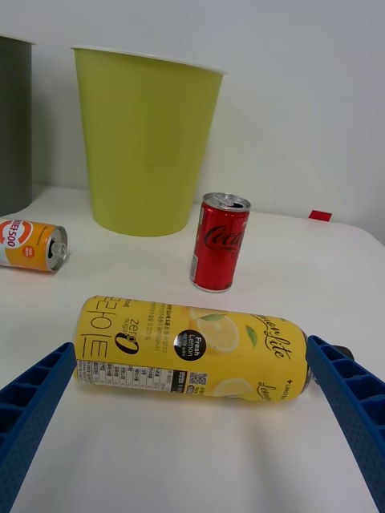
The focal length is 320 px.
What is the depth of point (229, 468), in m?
0.20
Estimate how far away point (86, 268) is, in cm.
37.2
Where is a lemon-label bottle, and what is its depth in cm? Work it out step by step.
Pixel: (193, 353)
Edges: (188, 394), (198, 308)
Size in the image = √((198 − 188)² + (394 − 308)²) = 87 px
Real size ≈ 6.0 cm
Distance from the camera = focal length × real size ÷ size in the image = 320 × 6.0 ÷ 87 = 22.1 cm
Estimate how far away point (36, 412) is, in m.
0.09
